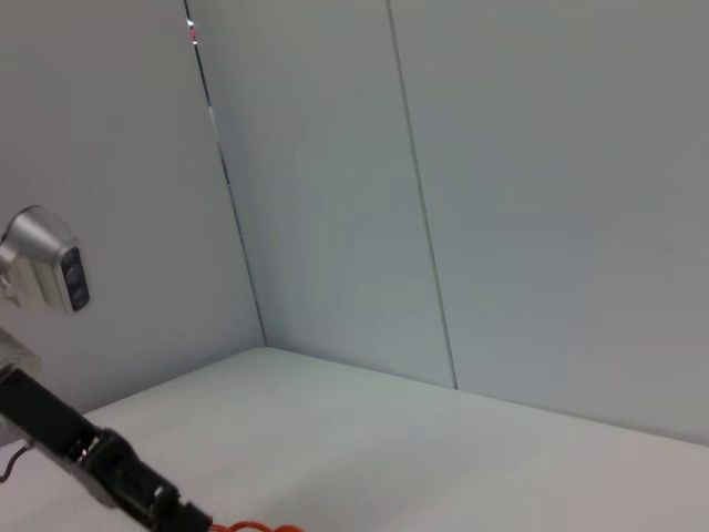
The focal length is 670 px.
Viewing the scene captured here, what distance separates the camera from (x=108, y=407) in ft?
2.702

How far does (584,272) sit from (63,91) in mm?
636

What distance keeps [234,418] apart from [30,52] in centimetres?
48.3

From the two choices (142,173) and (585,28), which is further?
(142,173)

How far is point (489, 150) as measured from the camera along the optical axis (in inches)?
21.19

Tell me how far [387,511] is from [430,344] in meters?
0.224

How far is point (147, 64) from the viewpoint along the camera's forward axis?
2.818 ft

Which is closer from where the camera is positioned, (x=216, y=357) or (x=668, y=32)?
(x=668, y=32)

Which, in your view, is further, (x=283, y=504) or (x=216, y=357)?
(x=216, y=357)

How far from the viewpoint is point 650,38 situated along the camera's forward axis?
1.377 ft

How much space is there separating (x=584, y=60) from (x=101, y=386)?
669mm

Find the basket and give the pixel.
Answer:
[248, 528]

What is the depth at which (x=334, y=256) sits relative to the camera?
2.475 ft

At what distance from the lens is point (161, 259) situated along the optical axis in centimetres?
86.4

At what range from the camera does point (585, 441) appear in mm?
502

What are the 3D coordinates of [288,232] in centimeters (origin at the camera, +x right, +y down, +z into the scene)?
(-9.0, -4.3, 81.9)

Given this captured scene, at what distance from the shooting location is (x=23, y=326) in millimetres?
782

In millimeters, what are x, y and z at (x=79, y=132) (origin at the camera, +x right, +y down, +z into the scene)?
(-338, -162, 810)
